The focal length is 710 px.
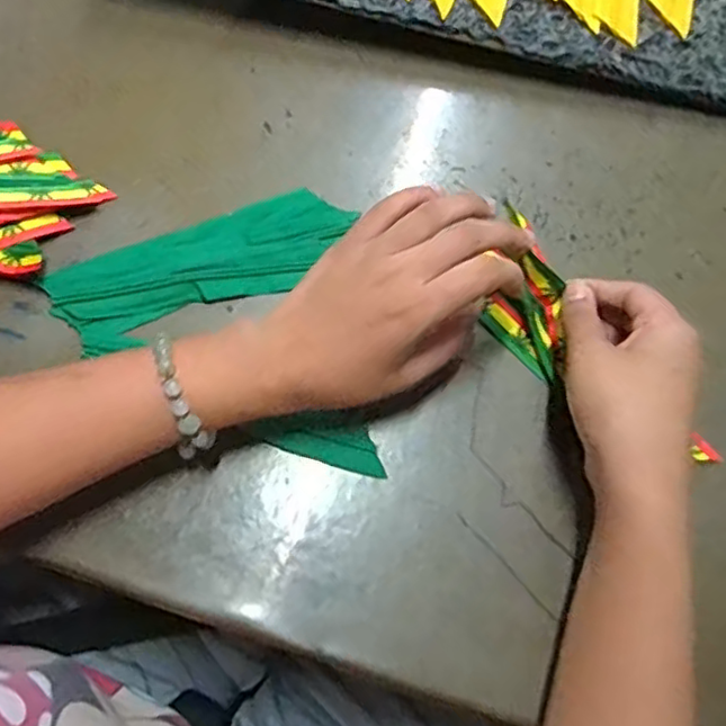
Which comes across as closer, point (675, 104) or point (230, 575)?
point (230, 575)

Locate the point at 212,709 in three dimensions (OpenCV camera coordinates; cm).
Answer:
(-10.2, 22.9, 49.1)

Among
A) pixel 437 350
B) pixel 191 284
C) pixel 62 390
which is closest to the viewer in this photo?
pixel 62 390

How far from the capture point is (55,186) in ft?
1.360

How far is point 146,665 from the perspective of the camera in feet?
1.618

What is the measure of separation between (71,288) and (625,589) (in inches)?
12.64

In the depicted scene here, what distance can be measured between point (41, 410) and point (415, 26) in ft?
1.088

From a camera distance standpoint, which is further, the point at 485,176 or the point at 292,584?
the point at 485,176

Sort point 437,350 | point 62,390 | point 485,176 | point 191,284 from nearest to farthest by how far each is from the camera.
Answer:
point 62,390 → point 437,350 → point 191,284 → point 485,176

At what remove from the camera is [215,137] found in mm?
442

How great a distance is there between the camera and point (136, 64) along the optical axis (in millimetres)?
452

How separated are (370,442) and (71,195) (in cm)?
23.3

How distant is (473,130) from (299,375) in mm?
222

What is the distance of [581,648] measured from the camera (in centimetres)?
32.0

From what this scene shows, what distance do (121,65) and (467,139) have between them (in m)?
0.238

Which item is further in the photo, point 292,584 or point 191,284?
point 191,284

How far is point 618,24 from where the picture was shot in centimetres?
45.6

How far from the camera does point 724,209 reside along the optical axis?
0.455 meters

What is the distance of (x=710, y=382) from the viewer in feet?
1.375

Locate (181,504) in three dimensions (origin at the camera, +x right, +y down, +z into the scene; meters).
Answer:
(-0.095, 0.073, 0.373)

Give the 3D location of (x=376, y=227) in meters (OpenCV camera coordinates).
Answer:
(0.006, -0.068, 0.350)

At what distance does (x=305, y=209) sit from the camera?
42.1 cm

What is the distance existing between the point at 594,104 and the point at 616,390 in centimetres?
23.2
